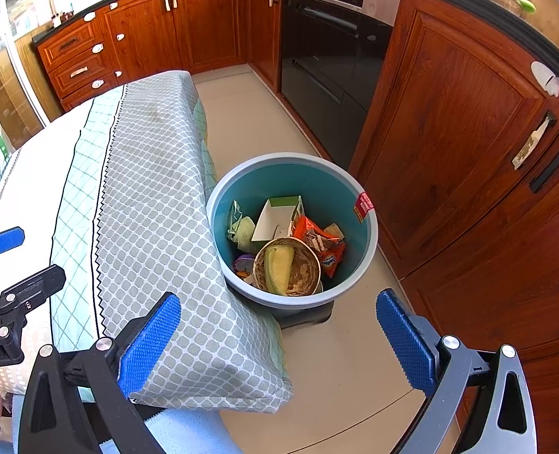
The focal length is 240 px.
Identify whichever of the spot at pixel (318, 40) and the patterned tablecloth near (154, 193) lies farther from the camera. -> the spot at pixel (318, 40)
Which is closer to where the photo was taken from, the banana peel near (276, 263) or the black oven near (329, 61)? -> It's the banana peel.
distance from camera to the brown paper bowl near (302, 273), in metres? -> 0.362m or so.
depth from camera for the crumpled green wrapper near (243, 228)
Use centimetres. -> It's about 38.5cm away.
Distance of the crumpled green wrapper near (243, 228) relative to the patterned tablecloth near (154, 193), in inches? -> About 6.8in, straight-line.
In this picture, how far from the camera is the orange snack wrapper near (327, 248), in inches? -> Its depth is about 14.5in.
